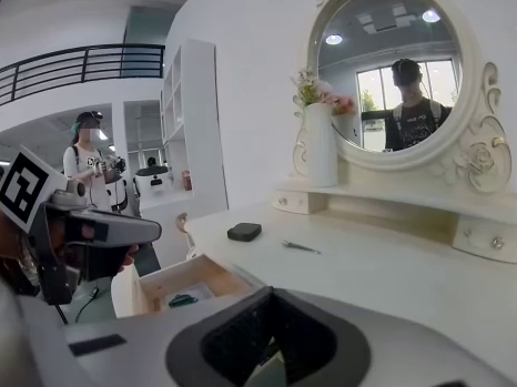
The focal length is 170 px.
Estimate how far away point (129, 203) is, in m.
2.072
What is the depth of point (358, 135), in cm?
46.5
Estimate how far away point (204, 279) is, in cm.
44.5
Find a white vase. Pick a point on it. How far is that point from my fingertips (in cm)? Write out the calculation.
Where the fingertips would meet: at (268, 288), depth ≈ 10.7 cm
White vase: at (321, 156), depth ≈ 45.7 cm
Ahead = object depth - fingertip depth = 45.7 - 10.7 = 35.0 cm
Right of the fingertips ≈ 12.8 cm
Down from the fingertips ≈ -20.3 cm
Total distance = √(ahead² + right² + down²) = √(35.0² + 12.8² + (-20.3)²) = 42.4 cm
